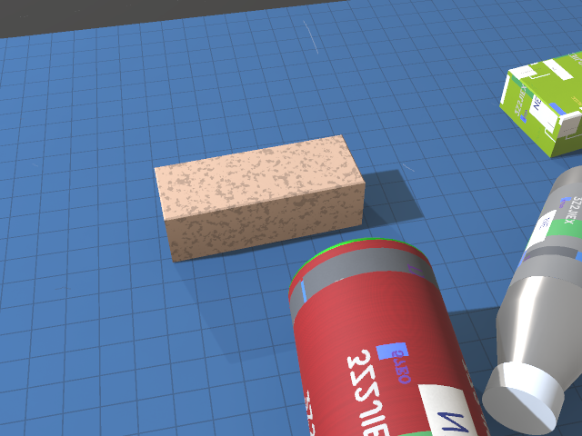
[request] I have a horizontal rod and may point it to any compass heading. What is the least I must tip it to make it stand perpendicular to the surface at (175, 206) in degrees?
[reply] 90
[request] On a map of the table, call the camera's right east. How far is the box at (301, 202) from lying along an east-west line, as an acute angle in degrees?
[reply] 15
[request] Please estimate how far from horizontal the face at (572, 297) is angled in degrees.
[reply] 10
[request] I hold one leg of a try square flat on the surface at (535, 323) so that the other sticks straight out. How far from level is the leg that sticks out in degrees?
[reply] 63
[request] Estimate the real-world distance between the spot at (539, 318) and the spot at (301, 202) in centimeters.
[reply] 13
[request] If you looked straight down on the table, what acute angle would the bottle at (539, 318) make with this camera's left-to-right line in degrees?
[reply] 61
